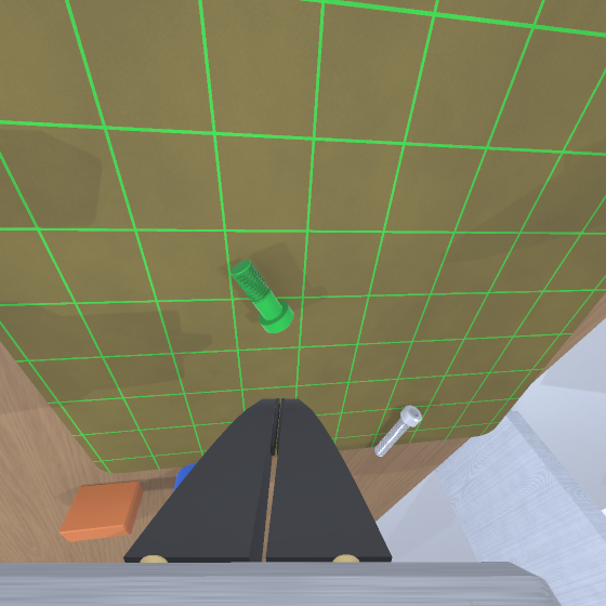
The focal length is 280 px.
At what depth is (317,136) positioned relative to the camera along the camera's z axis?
11.6 cm

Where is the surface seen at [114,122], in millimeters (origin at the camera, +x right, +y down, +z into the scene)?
(-71, -68, 105)

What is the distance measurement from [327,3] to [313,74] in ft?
0.062

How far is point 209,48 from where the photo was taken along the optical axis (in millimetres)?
97

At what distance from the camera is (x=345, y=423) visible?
24.8 cm

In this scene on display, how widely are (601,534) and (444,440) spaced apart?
5.005 ft

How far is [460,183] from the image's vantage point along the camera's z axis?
136mm

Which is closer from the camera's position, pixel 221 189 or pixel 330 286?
pixel 221 189

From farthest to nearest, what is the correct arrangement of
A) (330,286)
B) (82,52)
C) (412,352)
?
(412,352), (330,286), (82,52)

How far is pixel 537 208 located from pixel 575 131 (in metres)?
0.035

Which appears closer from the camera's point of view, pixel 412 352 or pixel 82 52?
pixel 82 52

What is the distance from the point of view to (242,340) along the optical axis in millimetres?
176

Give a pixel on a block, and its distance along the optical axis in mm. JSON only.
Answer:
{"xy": [103, 511], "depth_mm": 241}

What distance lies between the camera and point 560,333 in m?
0.213

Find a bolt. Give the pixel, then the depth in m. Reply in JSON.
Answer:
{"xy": [262, 298], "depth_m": 0.143}

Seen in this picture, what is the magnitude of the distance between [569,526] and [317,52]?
189.4 centimetres

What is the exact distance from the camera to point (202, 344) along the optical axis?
0.571 feet

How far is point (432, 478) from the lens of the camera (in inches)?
79.27

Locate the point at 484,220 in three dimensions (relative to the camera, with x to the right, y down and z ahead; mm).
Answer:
(96, -44, 149)
